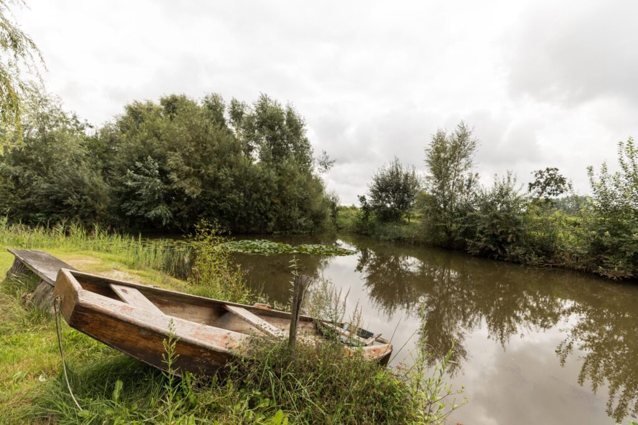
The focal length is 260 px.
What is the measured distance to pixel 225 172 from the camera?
1747 centimetres

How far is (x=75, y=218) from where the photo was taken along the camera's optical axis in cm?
1426

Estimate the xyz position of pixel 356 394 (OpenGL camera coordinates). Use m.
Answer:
(0.30, -1.46, -2.09)

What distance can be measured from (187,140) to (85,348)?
16690mm

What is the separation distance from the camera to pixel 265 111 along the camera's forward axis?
21.0 metres

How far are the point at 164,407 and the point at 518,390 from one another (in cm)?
435

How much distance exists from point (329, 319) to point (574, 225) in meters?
14.2

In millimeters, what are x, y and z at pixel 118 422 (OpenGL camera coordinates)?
(-1230, -1291, -1596)

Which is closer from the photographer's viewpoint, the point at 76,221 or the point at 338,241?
the point at 76,221

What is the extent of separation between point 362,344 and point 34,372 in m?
3.00

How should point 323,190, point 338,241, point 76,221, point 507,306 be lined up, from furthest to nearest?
point 323,190, point 338,241, point 76,221, point 507,306

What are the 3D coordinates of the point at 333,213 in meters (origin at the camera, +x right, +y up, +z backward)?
(1.61, -0.11, -29.88)

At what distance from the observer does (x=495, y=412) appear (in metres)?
3.11

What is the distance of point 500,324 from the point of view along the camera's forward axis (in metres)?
5.79

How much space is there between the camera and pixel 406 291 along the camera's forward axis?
25.2 ft

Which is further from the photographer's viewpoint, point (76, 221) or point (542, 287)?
point (76, 221)

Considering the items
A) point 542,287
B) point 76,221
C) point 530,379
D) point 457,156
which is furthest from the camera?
point 457,156

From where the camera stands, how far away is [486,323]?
575 cm

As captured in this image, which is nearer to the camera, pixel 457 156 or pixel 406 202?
pixel 457 156

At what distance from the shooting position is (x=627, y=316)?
6293mm

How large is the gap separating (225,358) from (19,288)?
4.00 m

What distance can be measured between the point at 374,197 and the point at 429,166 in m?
7.02

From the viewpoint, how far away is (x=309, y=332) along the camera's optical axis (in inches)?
126
